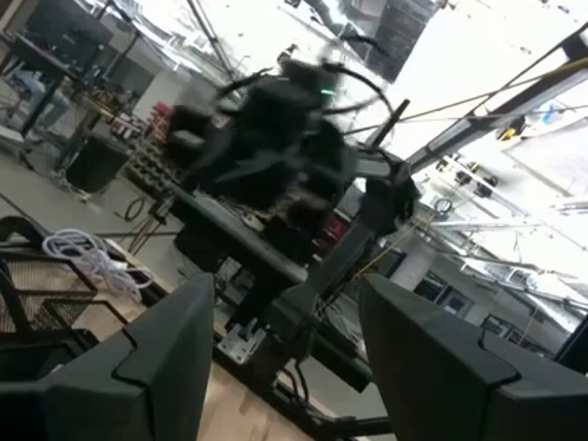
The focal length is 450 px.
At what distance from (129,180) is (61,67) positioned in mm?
1190

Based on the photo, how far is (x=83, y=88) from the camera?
12.749 ft

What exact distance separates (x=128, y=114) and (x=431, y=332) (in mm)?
4576

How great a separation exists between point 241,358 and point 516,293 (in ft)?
14.721

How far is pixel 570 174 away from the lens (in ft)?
13.599

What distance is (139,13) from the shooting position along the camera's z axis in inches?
171.47

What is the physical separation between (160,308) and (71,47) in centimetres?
442.5

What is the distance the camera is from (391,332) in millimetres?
89

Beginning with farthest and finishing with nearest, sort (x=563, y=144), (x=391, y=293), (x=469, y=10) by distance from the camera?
(x=563, y=144) > (x=469, y=10) > (x=391, y=293)

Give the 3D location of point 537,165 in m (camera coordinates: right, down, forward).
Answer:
(2.199, -0.501, 4.308)

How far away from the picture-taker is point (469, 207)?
461.1cm

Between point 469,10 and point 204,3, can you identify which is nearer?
point 469,10

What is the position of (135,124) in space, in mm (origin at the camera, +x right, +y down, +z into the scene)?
(-1537, -931, 4188)

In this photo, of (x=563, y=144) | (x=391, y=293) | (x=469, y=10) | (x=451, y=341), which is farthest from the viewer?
(x=563, y=144)

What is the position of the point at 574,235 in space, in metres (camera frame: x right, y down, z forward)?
(2.587, 0.134, 4.424)

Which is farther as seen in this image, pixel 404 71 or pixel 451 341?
pixel 404 71

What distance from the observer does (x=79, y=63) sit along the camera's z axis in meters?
3.816

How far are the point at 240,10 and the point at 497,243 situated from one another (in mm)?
3395

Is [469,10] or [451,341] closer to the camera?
[451,341]

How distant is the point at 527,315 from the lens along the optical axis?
4638 millimetres

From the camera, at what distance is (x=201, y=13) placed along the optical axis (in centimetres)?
433.8

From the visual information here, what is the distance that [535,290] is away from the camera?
4.591 meters

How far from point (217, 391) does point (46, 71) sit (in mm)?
3948
